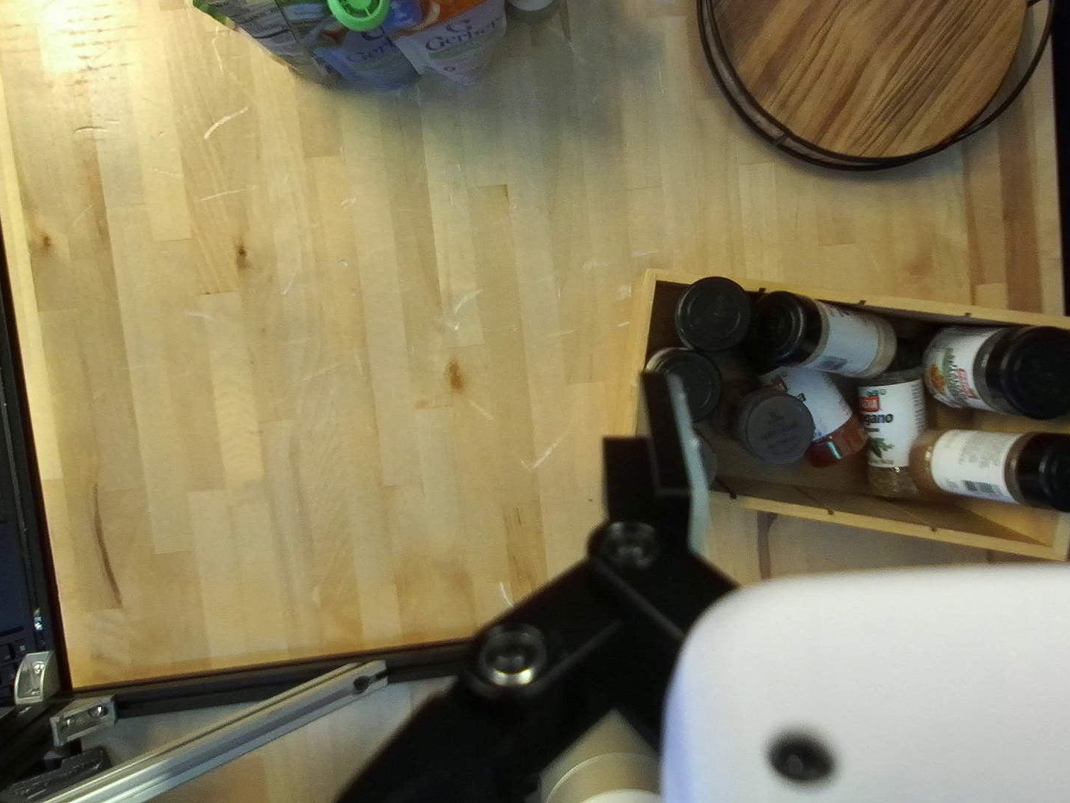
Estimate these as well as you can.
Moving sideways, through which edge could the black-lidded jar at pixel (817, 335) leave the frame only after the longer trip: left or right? left
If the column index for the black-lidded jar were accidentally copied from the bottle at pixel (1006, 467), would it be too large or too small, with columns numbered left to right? too large
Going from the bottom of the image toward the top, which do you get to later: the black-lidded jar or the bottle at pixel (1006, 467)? the black-lidded jar
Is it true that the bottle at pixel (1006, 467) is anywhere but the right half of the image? no
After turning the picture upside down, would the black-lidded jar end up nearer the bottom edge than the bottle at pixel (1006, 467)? yes
